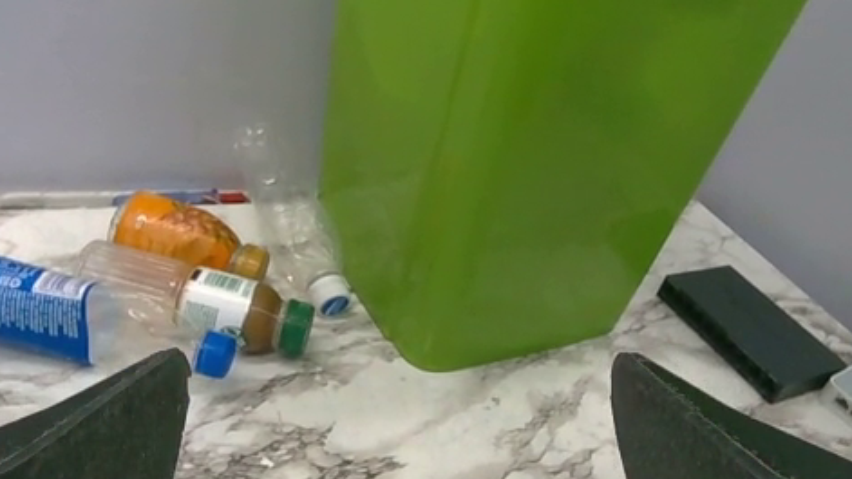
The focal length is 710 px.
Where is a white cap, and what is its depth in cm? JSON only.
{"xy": [330, 293], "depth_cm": 57.2}
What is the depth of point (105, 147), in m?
0.638
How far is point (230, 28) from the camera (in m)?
0.617
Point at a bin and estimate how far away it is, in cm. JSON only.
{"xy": [567, 9], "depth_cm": 38.6}
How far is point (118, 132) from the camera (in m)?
0.634
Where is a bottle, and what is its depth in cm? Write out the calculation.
Pixel: (201, 299)
Endpoints: (76, 262), (307, 334)
Size in pixels = sqrt((307 - 76)^2 + (334 - 262)^2) = 242 px
Real size: about 17.2 cm
Distance from the camera = focal length * real size / size in pixels = 710 * 17.2 / 242 = 50.5 cm
